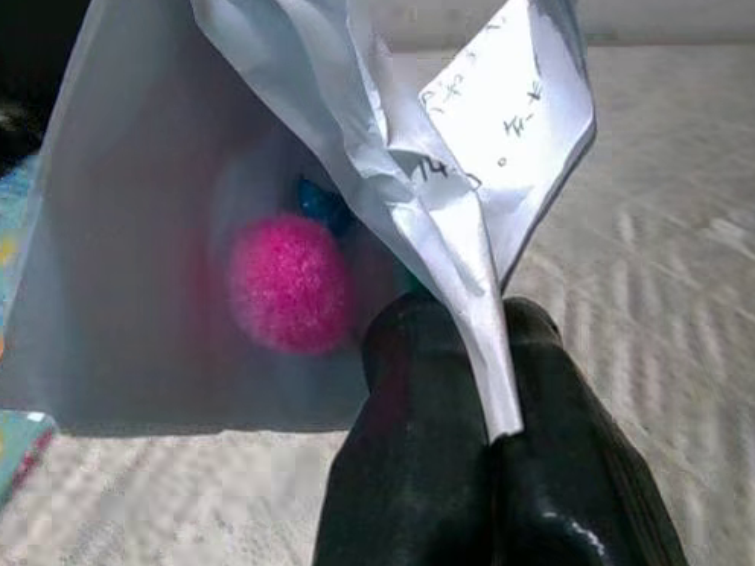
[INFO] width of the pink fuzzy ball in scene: 2.0 centimeters
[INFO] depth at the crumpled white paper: 8.5 centimeters
